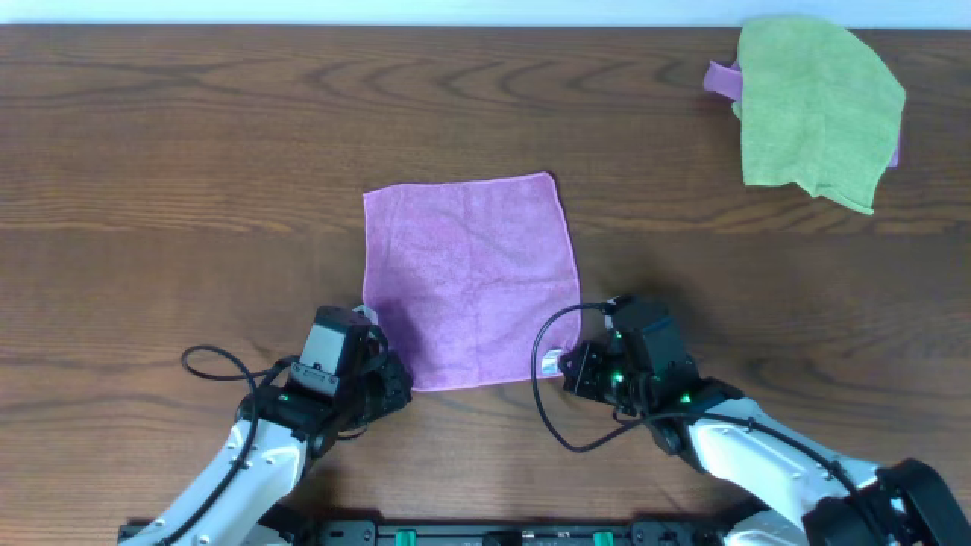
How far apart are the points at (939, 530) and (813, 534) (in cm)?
7.6
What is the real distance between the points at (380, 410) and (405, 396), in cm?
3.9
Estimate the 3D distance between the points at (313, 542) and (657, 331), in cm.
41.3
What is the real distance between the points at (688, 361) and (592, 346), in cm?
12.8
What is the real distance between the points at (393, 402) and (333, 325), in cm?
15.1
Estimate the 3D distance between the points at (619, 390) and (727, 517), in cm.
16.6
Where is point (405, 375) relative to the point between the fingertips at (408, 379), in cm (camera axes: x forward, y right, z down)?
-1.6, -0.2, -0.8
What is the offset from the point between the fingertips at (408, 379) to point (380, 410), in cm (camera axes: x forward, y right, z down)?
-9.8, -2.2, 1.9
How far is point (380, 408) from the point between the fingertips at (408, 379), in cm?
10.3
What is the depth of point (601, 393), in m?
0.801
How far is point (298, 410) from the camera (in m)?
0.626
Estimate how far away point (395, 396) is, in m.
0.776
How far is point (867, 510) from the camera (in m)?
0.470
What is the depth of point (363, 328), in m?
0.694
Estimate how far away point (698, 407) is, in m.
0.648
